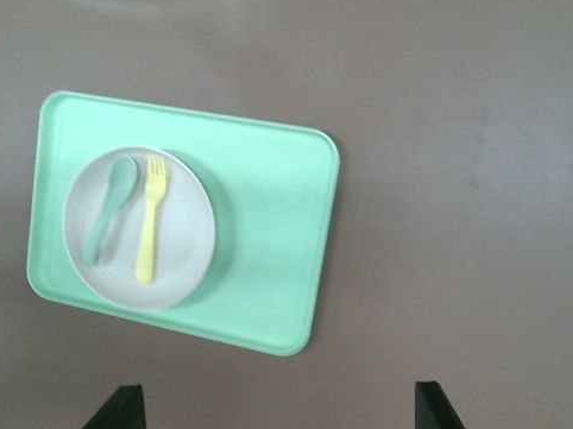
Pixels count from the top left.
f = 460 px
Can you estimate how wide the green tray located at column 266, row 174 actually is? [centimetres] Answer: Approximately 26.9 centimetres.
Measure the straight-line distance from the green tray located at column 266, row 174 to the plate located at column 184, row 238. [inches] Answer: Approximately 5.1 inches.
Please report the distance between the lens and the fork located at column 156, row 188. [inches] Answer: Approximately 22.0 inches.
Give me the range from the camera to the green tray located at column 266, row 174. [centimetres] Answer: Approximately 53.7 centimetres.
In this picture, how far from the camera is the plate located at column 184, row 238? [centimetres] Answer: Approximately 56.1 centimetres.
